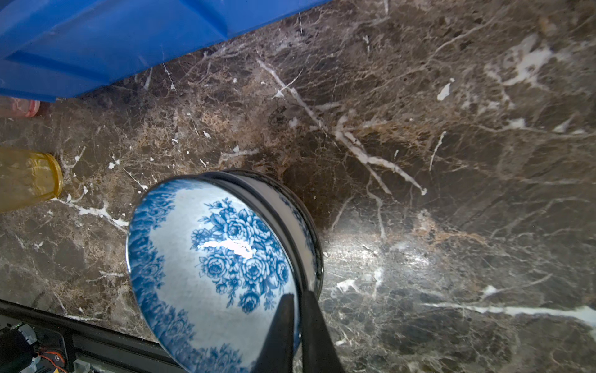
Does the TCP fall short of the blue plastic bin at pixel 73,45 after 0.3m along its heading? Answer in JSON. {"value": false}
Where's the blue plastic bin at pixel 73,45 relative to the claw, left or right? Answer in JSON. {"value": "left"}
